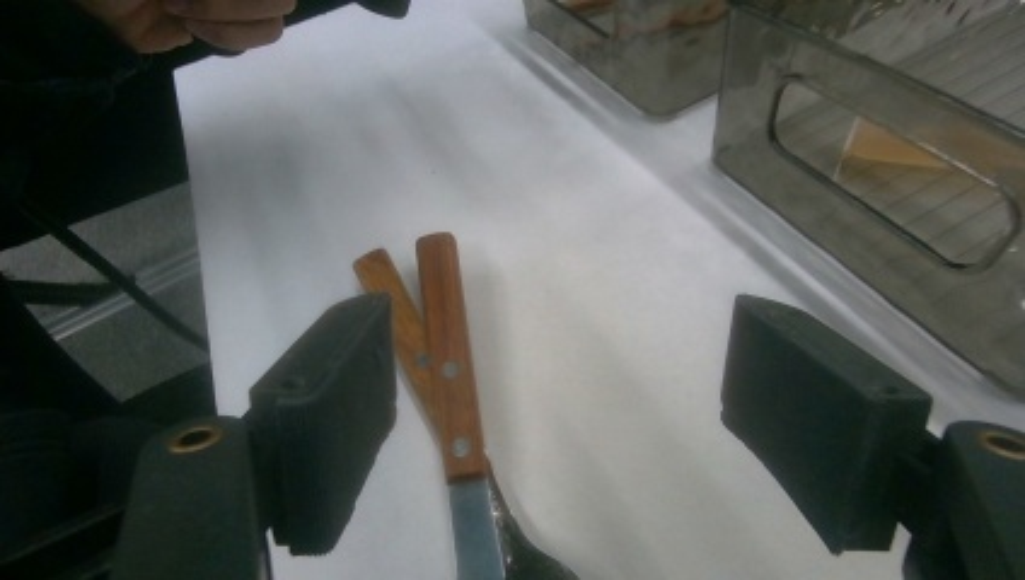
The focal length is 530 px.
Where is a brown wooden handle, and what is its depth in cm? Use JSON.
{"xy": [446, 327], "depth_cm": 19.0}
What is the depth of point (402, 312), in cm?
20.8
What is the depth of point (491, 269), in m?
0.23
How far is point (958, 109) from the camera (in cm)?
13.5
